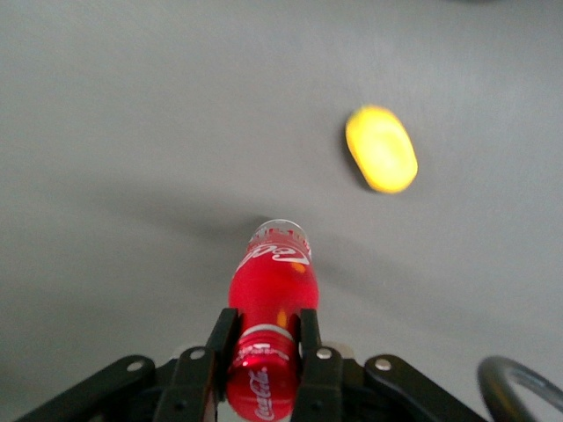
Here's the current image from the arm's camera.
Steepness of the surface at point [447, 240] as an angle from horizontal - 0 degrees
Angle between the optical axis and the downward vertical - 12 degrees
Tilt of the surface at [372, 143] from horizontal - 12 degrees
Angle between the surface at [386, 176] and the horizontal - 18 degrees
